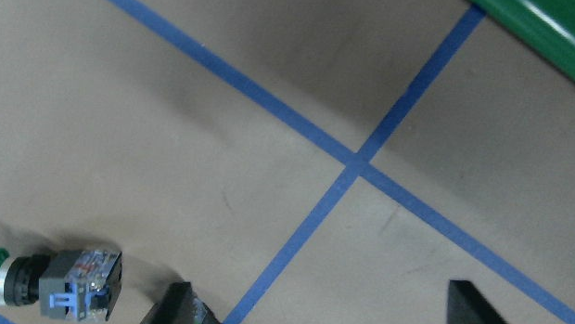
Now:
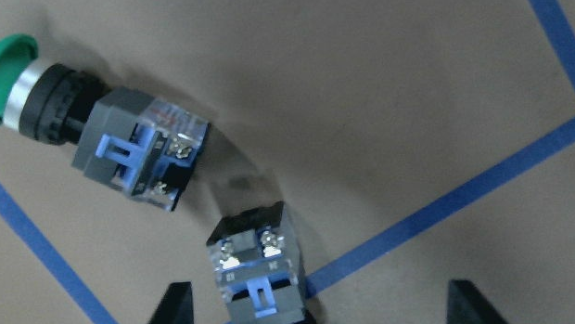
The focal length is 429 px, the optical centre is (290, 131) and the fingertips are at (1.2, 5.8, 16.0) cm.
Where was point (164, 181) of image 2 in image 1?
[93, 307]
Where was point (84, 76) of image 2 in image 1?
[34, 259]
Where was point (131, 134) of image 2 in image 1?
[64, 288]
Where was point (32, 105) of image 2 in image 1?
[7, 289]
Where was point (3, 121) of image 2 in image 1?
out of view
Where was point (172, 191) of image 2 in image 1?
[103, 310]
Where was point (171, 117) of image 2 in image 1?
[89, 265]
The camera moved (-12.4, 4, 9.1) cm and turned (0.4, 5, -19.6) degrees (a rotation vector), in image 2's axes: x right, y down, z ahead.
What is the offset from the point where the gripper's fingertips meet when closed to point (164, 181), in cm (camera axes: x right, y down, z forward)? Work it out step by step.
Same point in image 1: (93, 307)
Lens distortion: small
With the camera's turn undone = (93, 307) rotated by (-0.4, -5, 19.6) degrees = (-6, 233)
Disparity in x = -6 - 164 = -170 px
Pixels from centre = -6 - 290 = -296 px
Depth = (focal length * move right - pixels from centre * move ahead) / disparity = (429 * (-12.4) - (-296) * 9.1) / (-170) = (-5319.6 - (-2693.6)) / (-170) = -2626 / (-170) = 15.4 cm
Right of the camera = (x - centre x) * depth / focal length = (164 - 290) * 15.4 / 429 = -4.5 cm
Down from the camera = (y - centre y) * depth / focal length = (181 - 131) * 15.4 / 429 = 1.8 cm
Offset = (right, down, depth) - fingertips = (-4.5, 1.8, 15.4) - (1.2, 5.8, 16.0) = (-5.7, -4.0, -0.6) cm
Between the fingers? no
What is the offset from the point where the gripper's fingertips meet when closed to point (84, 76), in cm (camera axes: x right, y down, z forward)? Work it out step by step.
Same point in image 1: (34, 259)
Lens distortion: small
With the camera's turn undone = (34, 259) rotated by (-0.4, -5, 19.6) degrees = (-51, 164)
Disparity in x = -51 - 84 = -135 px
Pixels from centre = -51 - 290 = -341 px
Depth = (focal length * move right - pixels from centre * move ahead) / disparity = (429 * (-12.4) - (-341) * 9.1) / (-135) = (-5319.6 - (-3103.1)) / (-135) = -2216.5 / (-135) = 16.4 cm
Right of the camera = (x - centre x) * depth / focal length = (84 - 290) * 16.4 / 429 = -7.9 cm
Down from the camera = (y - centre y) * depth / focal length = (76 - 131) * 16.4 / 429 = -2.1 cm
Offset = (right, down, depth) - fingertips = (-7.9, -2.1, 16.4) - (1.2, 5.8, 16.0) = (-9.1, -7.9, 0.4) cm
Between the fingers? no
